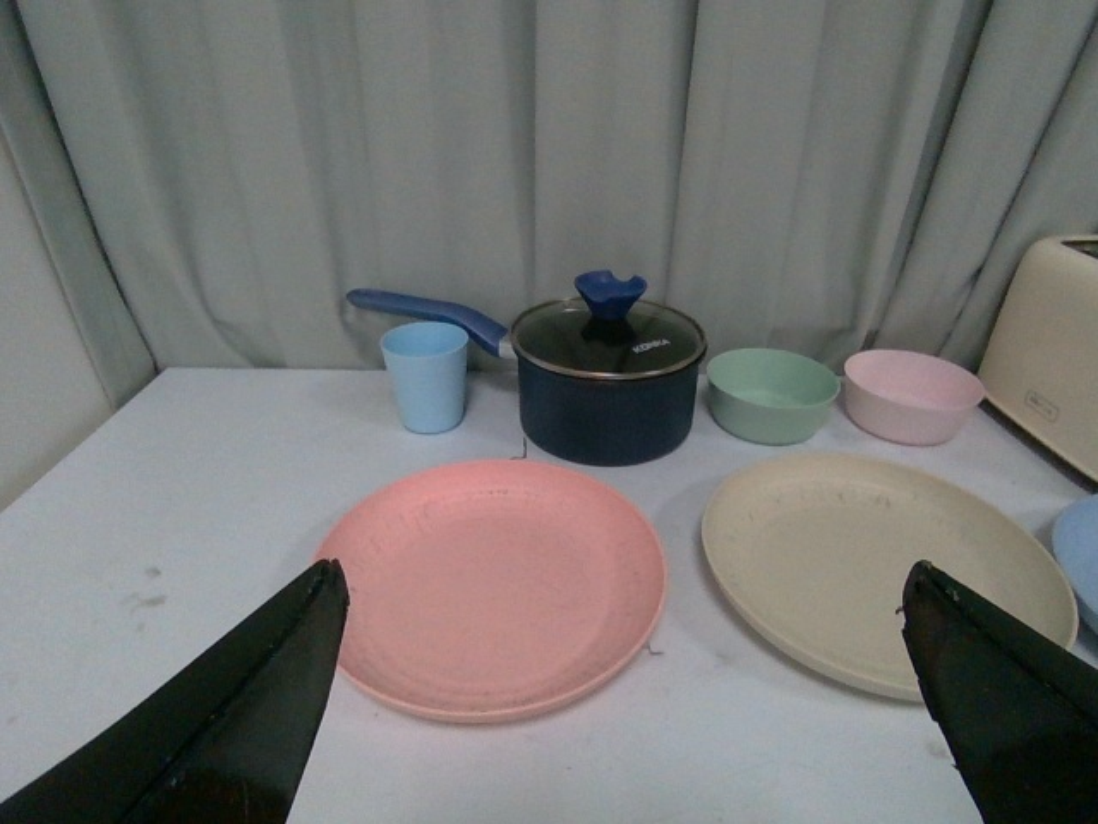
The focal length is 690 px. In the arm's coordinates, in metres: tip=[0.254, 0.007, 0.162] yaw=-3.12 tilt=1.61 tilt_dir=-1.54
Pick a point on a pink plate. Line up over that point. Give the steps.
Pink plate: at (508, 579)
Where the gripper would land: below the picture
Gap right in the picture ≈ -0.031 m
Gap up in the picture ≈ 0.279 m
Picture right, in the arm's axes = (cos(yaw), sin(yaw)) = (cos(-3.12), sin(-3.12)) = (-1.000, -0.022)
Picture up, in the arm's axes = (-sin(yaw), cos(yaw)) = (0.022, -1.000)
Move = gap right × picture right + gap up × picture up = -0.031 × (-1.000, -0.022) + 0.279 × (0.022, -1.000) = (0.037, -0.278) m
New position = tip + move = (0.254, 0.007) + (0.037, -0.278) = (0.291, -0.271) m
Distance to move = √(0.037² + (-0.278)²) = 0.280 m
Lined up already (within 0.02 m)? 0.280 ≥ 0.02, so no
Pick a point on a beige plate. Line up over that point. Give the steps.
Beige plate: at (814, 539)
Where the gripper would land: below the picture
Gap right in the picture ≈ 0.187 m
Gap up in the picture ≈ 0.316 m
Picture right, in the arm's axes = (cos(yaw), sin(yaw)) = (cos(-3.12), sin(-3.12)) = (-1.000, -0.022)
Picture up, in the arm's axes = (-sin(yaw), cos(yaw)) = (0.022, -1.000)
Move = gap right × picture right + gap up × picture up = 0.187 × (-1.000, -0.022) + 0.316 × (0.022, -1.000) = (-0.180, -0.320) m
New position = tip + move = (0.254, 0.007) + (-0.180, -0.320) = (0.074, -0.313) m
Distance to move = √((-0.180)² + (-0.320)²) = 0.367 m
Lined up already (within 0.02 m)? 0.367 ≥ 0.02, so no
